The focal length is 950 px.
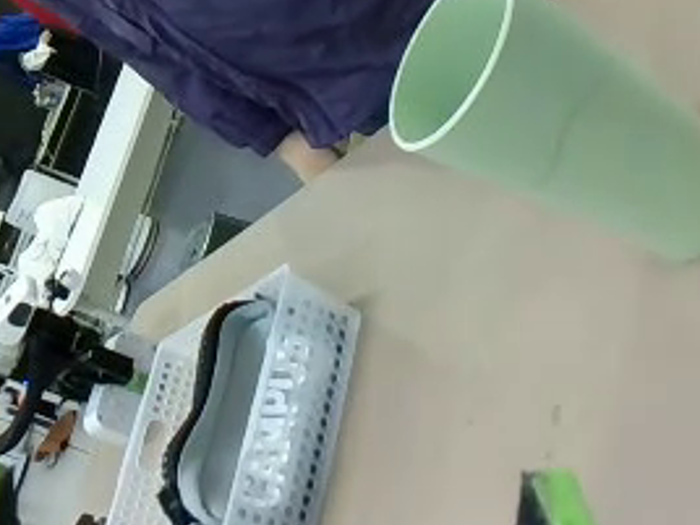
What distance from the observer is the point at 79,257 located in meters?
2.11

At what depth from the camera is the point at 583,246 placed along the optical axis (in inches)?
20.76

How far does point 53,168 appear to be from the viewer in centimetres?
548.3

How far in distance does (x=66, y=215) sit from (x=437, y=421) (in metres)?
2.07

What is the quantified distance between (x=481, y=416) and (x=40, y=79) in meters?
5.42

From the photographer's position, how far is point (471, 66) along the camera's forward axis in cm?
42.1

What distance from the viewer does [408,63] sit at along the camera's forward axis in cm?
42.2

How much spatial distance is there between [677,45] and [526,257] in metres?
0.16

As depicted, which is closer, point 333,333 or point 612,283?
point 612,283

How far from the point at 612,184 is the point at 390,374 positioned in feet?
1.00

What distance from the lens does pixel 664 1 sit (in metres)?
0.54

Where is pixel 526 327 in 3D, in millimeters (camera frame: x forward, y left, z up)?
(547, -104, -39)

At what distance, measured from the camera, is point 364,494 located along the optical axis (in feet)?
2.08

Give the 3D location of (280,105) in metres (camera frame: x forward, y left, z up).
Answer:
(0.935, 0.068, 0.157)

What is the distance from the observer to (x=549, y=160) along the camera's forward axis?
383mm

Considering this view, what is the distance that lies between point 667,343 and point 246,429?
1.086 ft

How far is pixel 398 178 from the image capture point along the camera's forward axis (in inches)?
30.46

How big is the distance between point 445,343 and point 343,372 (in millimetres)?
119

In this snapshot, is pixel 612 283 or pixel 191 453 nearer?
pixel 612 283

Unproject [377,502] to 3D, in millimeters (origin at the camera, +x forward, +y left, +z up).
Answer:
(612, -21, -159)
